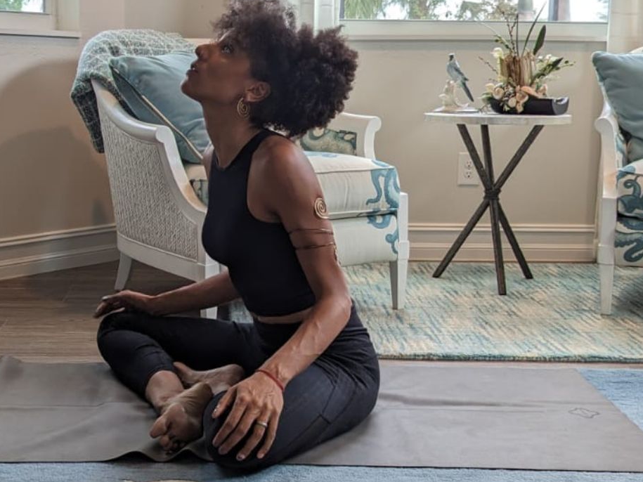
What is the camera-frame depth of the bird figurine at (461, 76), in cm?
356.2
